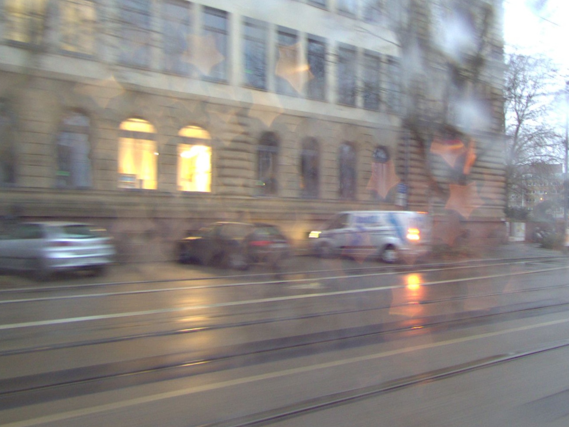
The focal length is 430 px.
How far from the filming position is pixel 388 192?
23.4m

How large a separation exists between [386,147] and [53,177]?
15633 millimetres

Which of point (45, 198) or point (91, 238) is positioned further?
point (45, 198)

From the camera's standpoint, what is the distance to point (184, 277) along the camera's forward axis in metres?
11.4

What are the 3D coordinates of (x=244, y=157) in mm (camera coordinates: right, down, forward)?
(-1734, -2432, 19713)

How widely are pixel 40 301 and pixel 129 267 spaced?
2242 millimetres

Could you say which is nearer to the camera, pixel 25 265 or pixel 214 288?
pixel 214 288

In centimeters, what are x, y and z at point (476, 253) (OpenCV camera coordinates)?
(816, 163, 1733)

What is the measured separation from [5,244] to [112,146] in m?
6.53

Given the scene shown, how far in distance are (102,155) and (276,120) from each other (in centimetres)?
750

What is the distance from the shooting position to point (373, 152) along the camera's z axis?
75.9 ft

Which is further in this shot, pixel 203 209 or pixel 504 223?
pixel 504 223

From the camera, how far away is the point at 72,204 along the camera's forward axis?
16868 millimetres

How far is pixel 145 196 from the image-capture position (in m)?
18.0

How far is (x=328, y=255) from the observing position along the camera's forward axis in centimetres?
1699

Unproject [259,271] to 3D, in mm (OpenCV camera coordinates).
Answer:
(-726, 1659, 12852)

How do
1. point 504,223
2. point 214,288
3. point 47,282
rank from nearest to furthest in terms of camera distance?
point 214,288, point 47,282, point 504,223

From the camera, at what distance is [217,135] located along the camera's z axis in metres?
19.2

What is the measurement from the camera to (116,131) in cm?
1779

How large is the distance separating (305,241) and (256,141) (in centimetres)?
509

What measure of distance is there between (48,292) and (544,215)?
36110 millimetres

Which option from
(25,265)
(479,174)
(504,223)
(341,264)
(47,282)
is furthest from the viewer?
(504,223)

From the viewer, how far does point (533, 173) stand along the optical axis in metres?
31.8
